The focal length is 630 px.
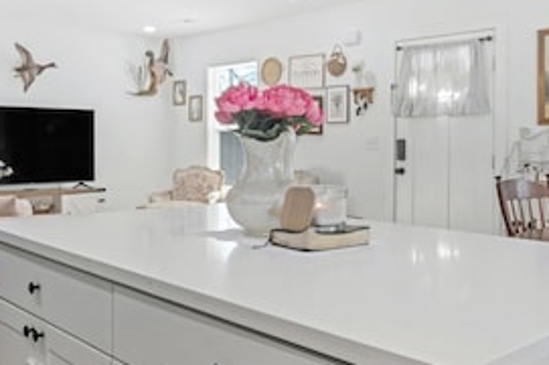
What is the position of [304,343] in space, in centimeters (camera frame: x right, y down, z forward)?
(4, 22, 90)

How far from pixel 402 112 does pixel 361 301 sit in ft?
15.4

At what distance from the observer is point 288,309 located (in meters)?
0.97

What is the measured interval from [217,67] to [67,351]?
6.11m

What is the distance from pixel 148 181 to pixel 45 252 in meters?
6.39

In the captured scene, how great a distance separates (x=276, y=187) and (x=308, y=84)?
477cm

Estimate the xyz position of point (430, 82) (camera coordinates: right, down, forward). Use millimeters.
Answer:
(1321, -858, 5328)

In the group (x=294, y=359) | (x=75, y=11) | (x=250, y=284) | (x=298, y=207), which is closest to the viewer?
(x=294, y=359)

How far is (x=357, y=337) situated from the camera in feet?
2.75

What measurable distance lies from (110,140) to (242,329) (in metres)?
6.73

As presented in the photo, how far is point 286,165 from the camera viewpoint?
5.49 feet

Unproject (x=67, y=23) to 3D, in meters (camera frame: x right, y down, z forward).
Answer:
(-2.28, -1.76, 6.83)

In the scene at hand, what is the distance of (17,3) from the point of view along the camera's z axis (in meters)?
5.81

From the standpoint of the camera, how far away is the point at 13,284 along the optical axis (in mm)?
1723

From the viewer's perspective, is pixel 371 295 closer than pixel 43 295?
Yes

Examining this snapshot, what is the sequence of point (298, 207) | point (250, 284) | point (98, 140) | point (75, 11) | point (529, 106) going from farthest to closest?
point (98, 140)
point (75, 11)
point (529, 106)
point (298, 207)
point (250, 284)

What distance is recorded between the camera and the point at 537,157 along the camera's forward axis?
4679 mm

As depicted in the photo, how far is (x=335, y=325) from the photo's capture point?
892 mm

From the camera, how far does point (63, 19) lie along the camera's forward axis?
661 cm

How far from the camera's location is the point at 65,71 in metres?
7.03

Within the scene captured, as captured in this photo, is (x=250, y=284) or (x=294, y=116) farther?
(x=294, y=116)

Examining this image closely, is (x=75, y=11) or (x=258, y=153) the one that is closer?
(x=258, y=153)

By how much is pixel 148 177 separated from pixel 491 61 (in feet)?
14.7
